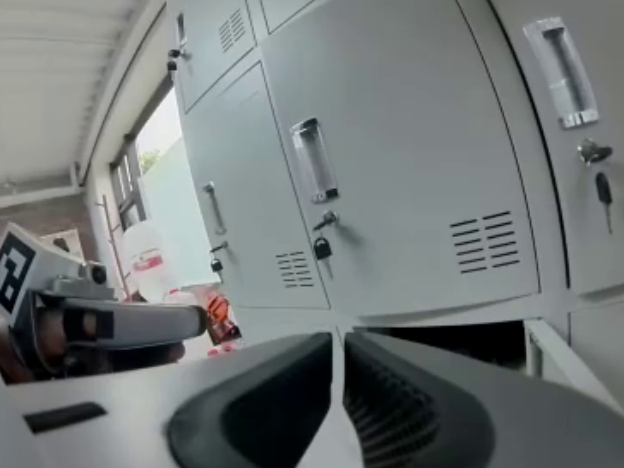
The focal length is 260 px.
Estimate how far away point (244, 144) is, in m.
0.430
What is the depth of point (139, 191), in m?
2.661
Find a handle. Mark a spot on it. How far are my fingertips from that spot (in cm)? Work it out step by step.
Where the fingertips would meet: at (320, 331), depth ~ 10.7 cm
Handle: at (306, 134), depth ~ 33.3 cm
Forward = object depth - fingertip depth = 33.3 - 10.7 = 22.6 cm
Right of the fingertips ~ -3.4 cm
Down from the fingertips ~ -15.2 cm
Straight-line distance = sqrt(forward**2 + right**2 + down**2) = sqrt(22.6**2 + (-3.4)**2 + (-15.2)**2) = 27.4 cm
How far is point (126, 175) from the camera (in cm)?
289.5
